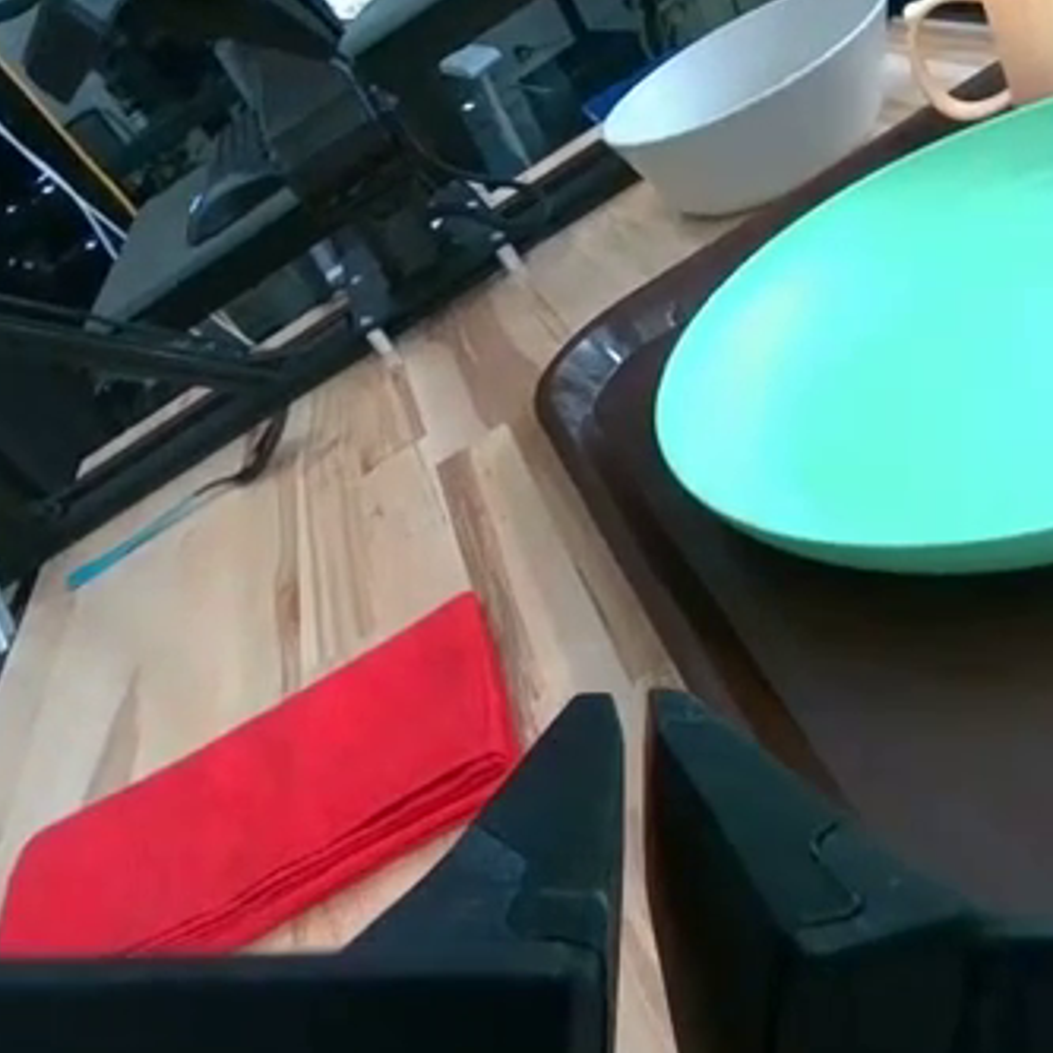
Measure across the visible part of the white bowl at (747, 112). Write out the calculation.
True size ~ 13.9 cm
Edges: (636, 167), (882, 44)
Size in the image = sqrt((882 - 636)**2 + (167 - 44)**2) = 275 px
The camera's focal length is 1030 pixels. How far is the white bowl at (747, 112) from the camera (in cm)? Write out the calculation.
Distance = focal length * true size / size in the image = 1030 * 13.9 / 275 = 52.1 cm
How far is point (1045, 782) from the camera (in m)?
0.24
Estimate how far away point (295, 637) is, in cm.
49.0
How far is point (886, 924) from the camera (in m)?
0.06
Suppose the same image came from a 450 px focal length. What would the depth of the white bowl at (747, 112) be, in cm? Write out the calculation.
Distance = focal length * true size / size in the image = 450 * 13.9 / 275 = 22.7 cm
